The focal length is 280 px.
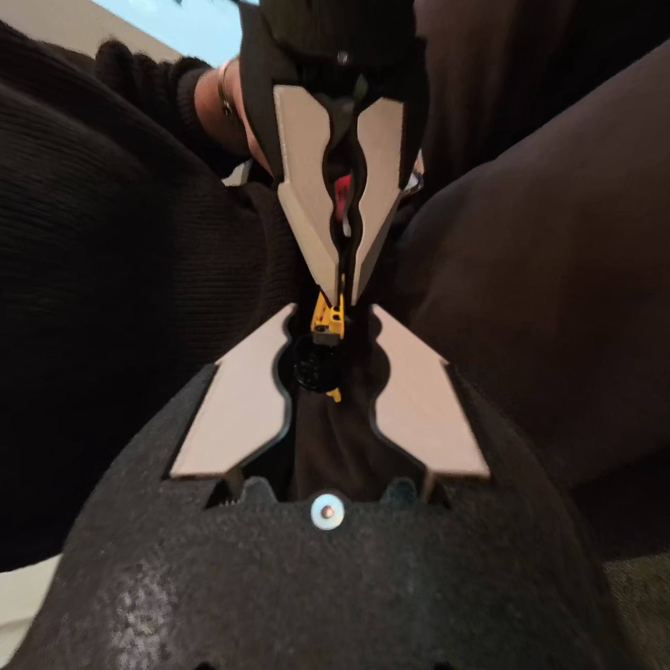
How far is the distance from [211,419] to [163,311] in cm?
18.8

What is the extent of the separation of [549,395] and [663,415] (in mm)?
34

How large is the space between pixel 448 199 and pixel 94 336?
0.256m

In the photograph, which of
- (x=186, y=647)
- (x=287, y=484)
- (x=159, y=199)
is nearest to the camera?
(x=186, y=647)

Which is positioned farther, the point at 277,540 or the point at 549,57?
the point at 549,57

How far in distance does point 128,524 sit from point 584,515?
20.3cm

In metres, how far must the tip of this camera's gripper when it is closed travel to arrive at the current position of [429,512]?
0.112

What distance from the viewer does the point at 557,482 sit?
0.124 m

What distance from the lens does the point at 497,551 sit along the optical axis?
0.047m

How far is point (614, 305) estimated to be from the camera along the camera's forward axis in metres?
0.112

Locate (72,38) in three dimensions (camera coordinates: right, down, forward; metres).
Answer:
(-2.077, -2.348, 2.227)

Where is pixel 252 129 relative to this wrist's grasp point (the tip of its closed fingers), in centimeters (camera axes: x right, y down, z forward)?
(-3.8, -8.0, -2.3)

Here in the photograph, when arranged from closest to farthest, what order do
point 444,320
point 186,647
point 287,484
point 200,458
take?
1. point 186,647
2. point 200,458
3. point 444,320
4. point 287,484

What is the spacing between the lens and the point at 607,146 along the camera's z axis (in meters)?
0.118

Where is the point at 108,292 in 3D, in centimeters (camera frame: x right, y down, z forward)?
(-16.0, -3.0, 19.9)

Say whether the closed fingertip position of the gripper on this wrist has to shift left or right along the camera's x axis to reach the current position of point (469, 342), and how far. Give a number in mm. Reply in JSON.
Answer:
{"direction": "right", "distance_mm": 72}

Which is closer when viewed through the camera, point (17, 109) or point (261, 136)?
point (261, 136)

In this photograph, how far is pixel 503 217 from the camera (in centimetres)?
14.8

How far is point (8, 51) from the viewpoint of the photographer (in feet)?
0.575

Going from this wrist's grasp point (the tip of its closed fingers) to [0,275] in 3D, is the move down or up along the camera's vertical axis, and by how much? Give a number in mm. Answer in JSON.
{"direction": "up", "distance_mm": 20}

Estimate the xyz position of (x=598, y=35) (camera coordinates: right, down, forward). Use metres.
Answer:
(0.222, -0.253, 0.237)

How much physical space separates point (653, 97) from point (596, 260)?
0.213 feet

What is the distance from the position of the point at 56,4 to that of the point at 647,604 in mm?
4236

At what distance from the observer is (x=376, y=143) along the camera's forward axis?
140mm

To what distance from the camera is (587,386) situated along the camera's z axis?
118 millimetres

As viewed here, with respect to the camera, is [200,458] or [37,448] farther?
[37,448]

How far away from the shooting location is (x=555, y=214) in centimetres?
12.9
